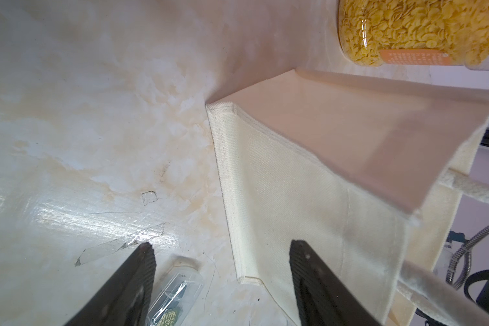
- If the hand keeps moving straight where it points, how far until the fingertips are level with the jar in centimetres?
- approx. 16.9 cm
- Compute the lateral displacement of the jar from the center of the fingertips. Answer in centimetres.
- right: 19.9 cm
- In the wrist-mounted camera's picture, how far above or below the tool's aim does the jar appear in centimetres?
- up: 9.8 cm
